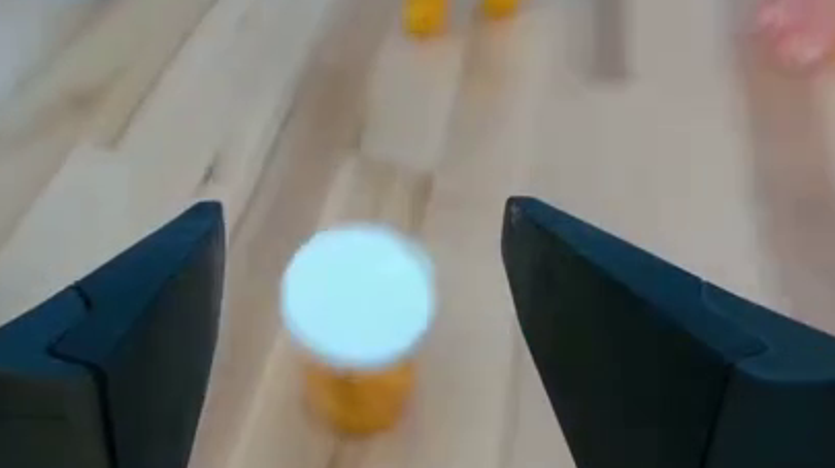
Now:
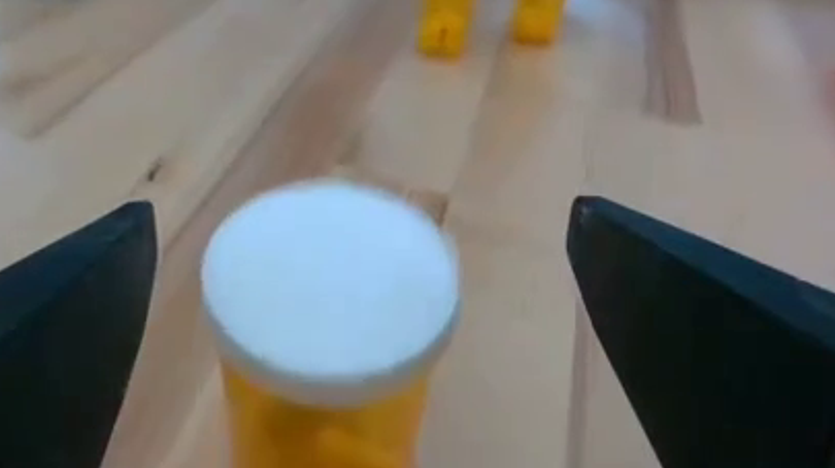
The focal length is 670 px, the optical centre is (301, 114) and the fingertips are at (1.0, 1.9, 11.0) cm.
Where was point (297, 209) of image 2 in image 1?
[332, 248]
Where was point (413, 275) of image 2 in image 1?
[402, 292]
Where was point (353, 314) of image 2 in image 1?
[369, 321]
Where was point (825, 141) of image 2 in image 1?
[726, 90]
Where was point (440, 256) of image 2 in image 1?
[419, 279]
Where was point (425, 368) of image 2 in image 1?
[413, 351]
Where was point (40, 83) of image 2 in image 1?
[101, 94]
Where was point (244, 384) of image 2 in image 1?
[307, 358]
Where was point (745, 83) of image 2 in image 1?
[673, 36]
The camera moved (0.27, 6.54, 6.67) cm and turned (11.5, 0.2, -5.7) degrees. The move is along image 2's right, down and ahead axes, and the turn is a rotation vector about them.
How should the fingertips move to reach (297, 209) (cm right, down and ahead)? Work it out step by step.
In image 1: (332, 248)
Lens distortion: small
With the camera's turn undone = (332, 248) rotated by (-11.5, -0.2, 5.7) degrees = (310, 398)
Parallax in y = 398 - 209 = 189 px
Pixels from centre = 398 - 114 = 284 px
Depth = (focal length * move down - pixels from centre * move ahead) / parallax = (670 * 6.54 - 284 * 6.67) / 189 = (4381.8 - 1894.28) / 189 = 2487.52 / 189 = 13.2 cm
Right of the camera = (x - centre x) * depth / focal length = (297 - 301) * 13.2 / 670 = -0.1 cm
Down from the camera = (y - centre y) * depth / focal length = (209 - 114) * 13.2 / 670 = 1.9 cm
Offset = (right, down, depth) - fingertips = (-0.1, 1.9, 13.2) - (1.0, 1.9, 11.0) = (-1.1, 0.0, 2.2) cm
Would closing now pinch that exact spot? no
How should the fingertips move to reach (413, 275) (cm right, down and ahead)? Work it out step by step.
In image 1: (402, 292)
Lens distortion: small
With the camera's turn undone = (402, 292) rotated by (-11.5, -0.2, 5.7) degrees = (381, 456)
Parallax in y = 456 - 275 = 181 px
Pixels from centre = 456 - 114 = 342 px
Depth = (focal length * move down - pixels from centre * move ahead) / parallax = (670 * 6.54 - 342 * 6.67) / 181 = (4381.8 - 2281.14) / 181 = 2100.66 / 181 = 11.6 cm
Right of the camera = (x - centre x) * depth / focal length = (413 - 301) * 11.6 / 670 = 1.9 cm
Down from the camera = (y - centre y) * depth / focal length = (275 - 114) * 11.6 / 670 = 2.8 cm
Offset = (right, down, depth) - fingertips = (1.9, 2.8, 11.6) - (1.0, 1.9, 11.0) = (0.9, 0.9, 0.6) cm
Would closing now pinch that exact spot? maybe
